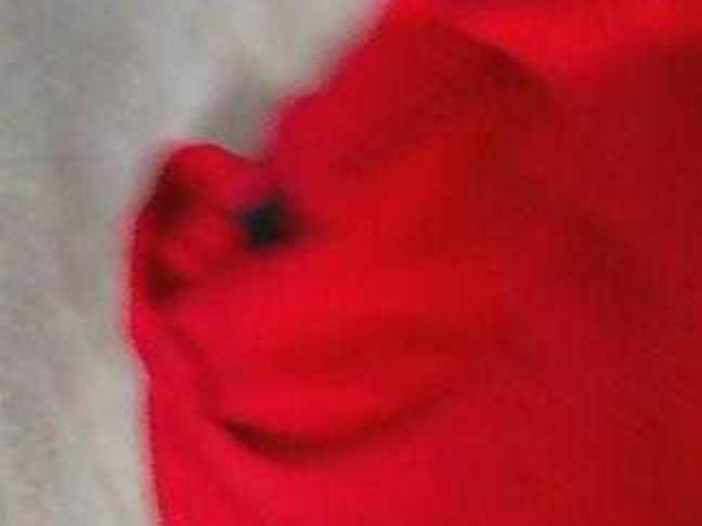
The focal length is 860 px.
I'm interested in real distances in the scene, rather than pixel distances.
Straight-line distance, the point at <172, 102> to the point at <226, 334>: 14.0 centimetres.
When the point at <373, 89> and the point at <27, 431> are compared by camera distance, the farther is the point at <27, 431>.
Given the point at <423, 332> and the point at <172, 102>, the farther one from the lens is the point at <172, 102>.
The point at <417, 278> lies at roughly 14.7 centimetres from the camera.
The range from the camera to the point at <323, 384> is 16.4 centimetres.
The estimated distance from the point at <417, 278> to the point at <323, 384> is 3.2 centimetres.
